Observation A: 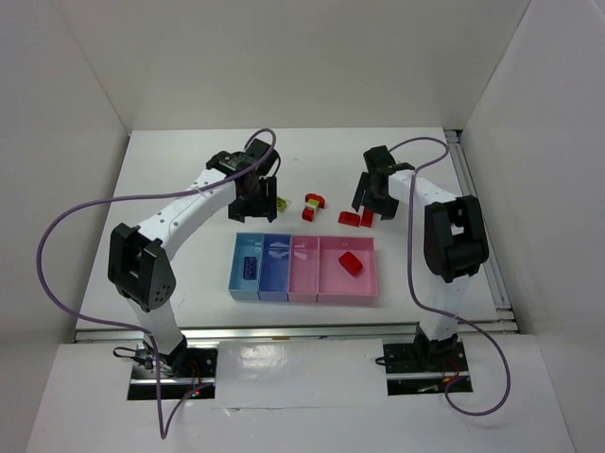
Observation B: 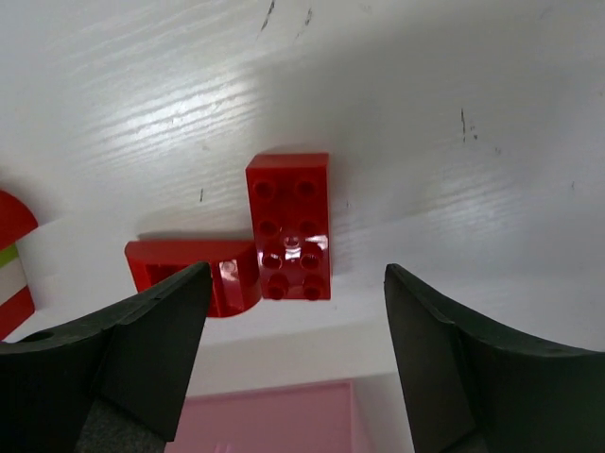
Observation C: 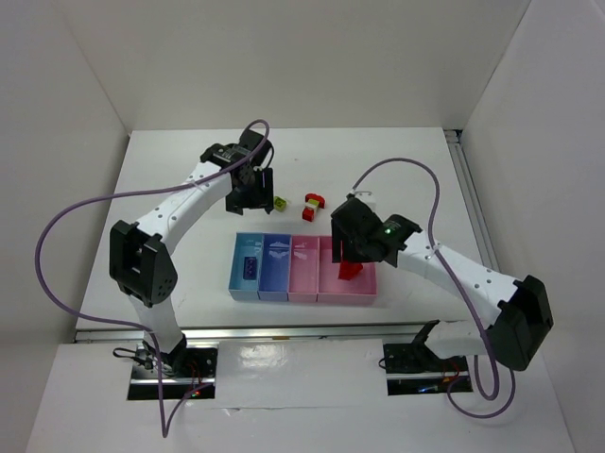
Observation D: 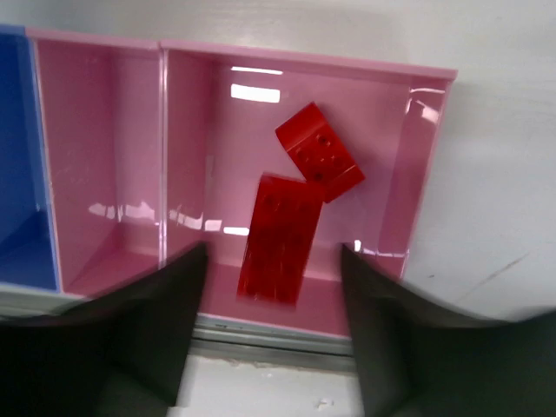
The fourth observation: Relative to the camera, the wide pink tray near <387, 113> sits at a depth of 0.24 m.
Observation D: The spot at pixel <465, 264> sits 0.27 m from the camera.
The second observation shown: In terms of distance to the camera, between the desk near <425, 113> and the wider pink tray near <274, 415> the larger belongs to the wider pink tray.
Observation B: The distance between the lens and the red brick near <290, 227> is 0.15 m.
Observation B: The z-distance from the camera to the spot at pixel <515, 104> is 0.14 m.
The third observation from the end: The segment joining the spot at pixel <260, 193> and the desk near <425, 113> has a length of 0.07 m.
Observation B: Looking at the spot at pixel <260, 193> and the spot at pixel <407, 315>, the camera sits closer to the spot at pixel <407, 315>.
